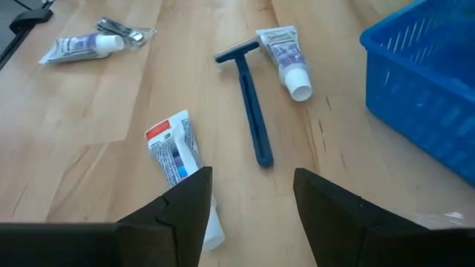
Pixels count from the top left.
Operator: How much more forward travel do the fingers need to be level with the white tube @ x=286, y=55?
[A] 4 inches [B] 8 inches [C] 15 inches
Robot: A
Operator: From the wrist camera view, is the white tube @ x=286, y=55 on the gripper's left side?
[A] No [B] Yes
Robot: A
Operator: Is the tool tip left of the red-and-blue tube @ x=177, y=155?
[A] No [B] Yes
Robot: A
Operator: How long is a straight line from the fingertips to the dark blue razor @ x=250, y=100?
[A] 3 inches [B] 2 inches [C] 1 inch
Robot: A
